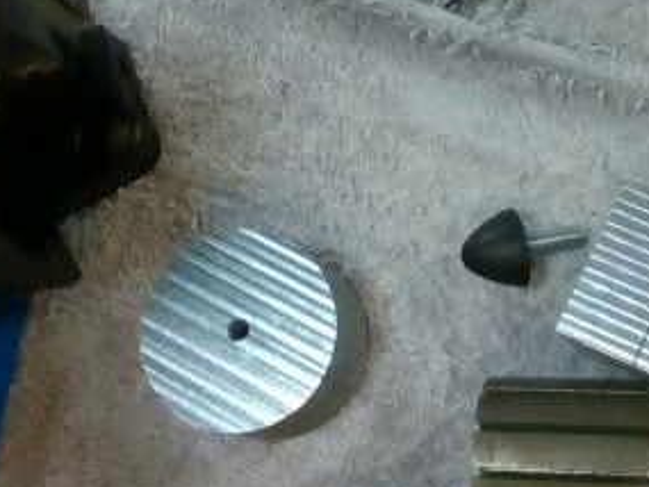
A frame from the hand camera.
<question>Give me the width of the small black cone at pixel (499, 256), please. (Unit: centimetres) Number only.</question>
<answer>1.6</answer>
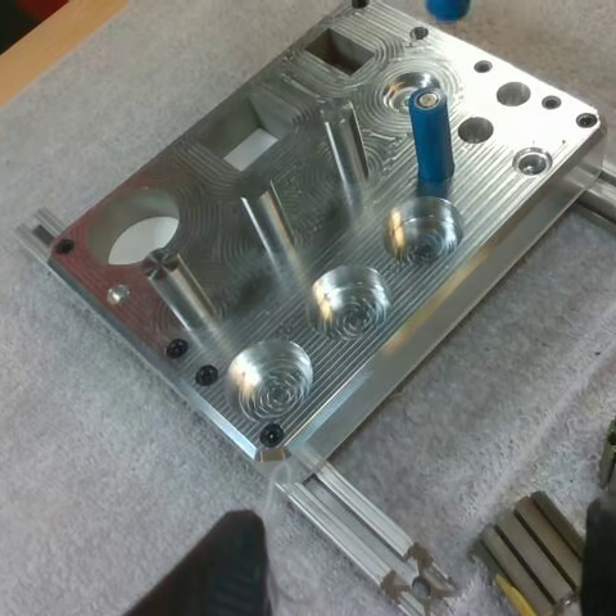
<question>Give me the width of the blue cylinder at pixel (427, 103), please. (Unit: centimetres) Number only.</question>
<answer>1.7</answer>
